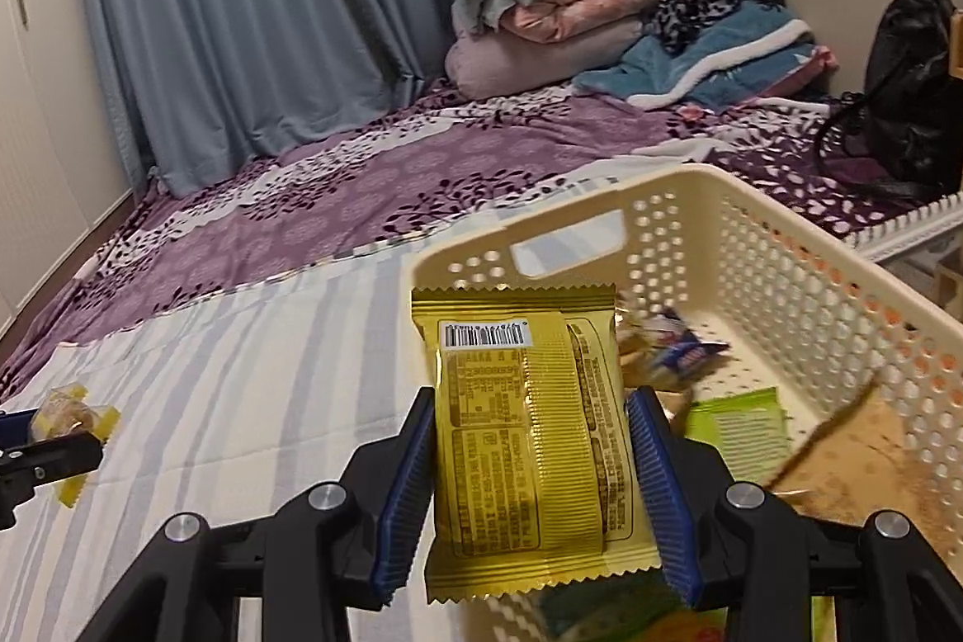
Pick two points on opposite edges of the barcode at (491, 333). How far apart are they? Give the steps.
Actual size ≈ 2.2 cm
Edges: (439, 336), (529, 332)
Size in pixels = sqrt((529 - 439)^2 + (336 - 332)^2) = 90 px
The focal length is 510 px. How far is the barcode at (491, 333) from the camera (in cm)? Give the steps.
Depth = focal length * actual size / size in pixels = 510 * 2.2 / 90 = 12.5 cm
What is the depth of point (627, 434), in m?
0.11
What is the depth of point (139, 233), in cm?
117.3
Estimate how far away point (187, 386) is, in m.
0.41
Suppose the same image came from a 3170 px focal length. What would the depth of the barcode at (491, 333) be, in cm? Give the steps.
Depth = focal length * actual size / size in pixels = 3170 * 2.2 / 90 = 77.5 cm
